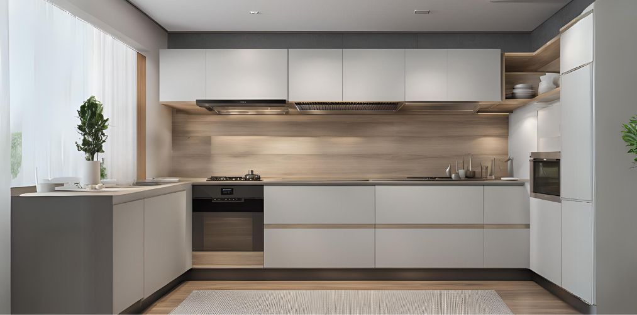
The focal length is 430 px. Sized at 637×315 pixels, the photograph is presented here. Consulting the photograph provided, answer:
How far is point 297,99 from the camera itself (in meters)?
4.34

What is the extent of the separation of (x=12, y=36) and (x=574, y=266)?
162 inches

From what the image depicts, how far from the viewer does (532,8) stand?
12.9 ft

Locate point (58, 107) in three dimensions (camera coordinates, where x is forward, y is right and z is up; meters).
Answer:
(3.05, -1.84, 0.35)

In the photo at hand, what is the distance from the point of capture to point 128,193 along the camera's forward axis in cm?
285

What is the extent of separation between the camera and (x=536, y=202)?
12.7 ft

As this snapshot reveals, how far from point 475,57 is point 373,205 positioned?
1.78 m

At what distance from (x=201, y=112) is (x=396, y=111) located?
215 centimetres

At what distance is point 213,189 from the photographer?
4156 millimetres

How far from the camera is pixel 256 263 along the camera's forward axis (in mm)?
4094

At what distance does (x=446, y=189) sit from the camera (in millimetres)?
4098

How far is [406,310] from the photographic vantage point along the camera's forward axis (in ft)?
10.7

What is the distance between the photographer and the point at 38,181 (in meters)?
2.82

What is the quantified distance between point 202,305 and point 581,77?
331cm

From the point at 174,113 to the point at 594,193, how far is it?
404 cm

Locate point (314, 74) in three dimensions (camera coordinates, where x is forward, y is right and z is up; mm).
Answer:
(4309, -38, 832)

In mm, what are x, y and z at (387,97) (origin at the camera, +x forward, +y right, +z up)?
(4297, 683, 598)

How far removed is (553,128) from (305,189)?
7.57 ft

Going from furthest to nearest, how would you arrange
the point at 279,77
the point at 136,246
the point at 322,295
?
the point at 279,77
the point at 322,295
the point at 136,246

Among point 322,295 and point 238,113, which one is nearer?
point 322,295

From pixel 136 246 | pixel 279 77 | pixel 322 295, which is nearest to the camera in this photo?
pixel 136 246

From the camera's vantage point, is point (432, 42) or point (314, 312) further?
point (432, 42)

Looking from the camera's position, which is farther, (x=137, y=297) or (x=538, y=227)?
(x=538, y=227)
